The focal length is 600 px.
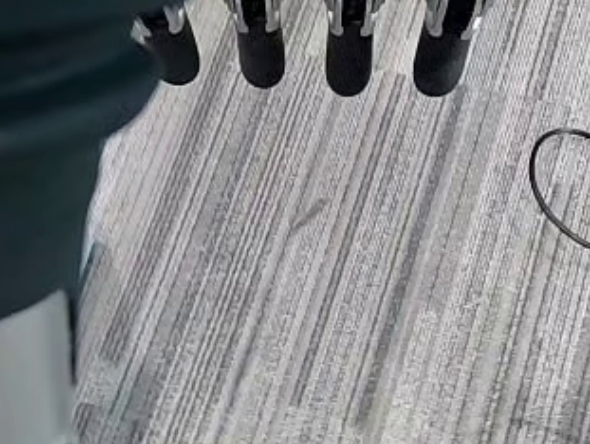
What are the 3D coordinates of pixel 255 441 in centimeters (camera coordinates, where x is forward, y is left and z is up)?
(60.3, 4.1, -22.0)

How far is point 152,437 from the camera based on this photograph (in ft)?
2.050

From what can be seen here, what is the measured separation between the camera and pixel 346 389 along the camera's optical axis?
1.958 feet

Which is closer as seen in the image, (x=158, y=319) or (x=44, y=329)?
(x=44, y=329)

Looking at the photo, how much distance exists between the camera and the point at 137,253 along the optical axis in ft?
2.212

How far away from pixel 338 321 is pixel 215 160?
229mm

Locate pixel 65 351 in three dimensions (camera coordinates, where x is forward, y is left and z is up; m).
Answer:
(0.073, 0.028, -0.016)

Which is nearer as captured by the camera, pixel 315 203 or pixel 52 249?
pixel 52 249

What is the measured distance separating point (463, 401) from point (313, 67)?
0.390 m

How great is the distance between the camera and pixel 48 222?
0.206 feet

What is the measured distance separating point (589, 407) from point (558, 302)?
98 mm

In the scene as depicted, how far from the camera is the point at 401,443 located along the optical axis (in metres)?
0.578

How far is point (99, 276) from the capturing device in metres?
0.678

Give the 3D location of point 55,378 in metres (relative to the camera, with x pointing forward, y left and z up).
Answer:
(0.072, 0.029, -0.019)

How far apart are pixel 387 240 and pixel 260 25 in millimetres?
473

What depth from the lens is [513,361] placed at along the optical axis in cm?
57.5

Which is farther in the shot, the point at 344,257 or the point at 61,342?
the point at 344,257

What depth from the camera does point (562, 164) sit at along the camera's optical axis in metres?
0.603

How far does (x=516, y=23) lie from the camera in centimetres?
64.4

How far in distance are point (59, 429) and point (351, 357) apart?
21.38 inches

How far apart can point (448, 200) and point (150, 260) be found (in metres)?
0.331
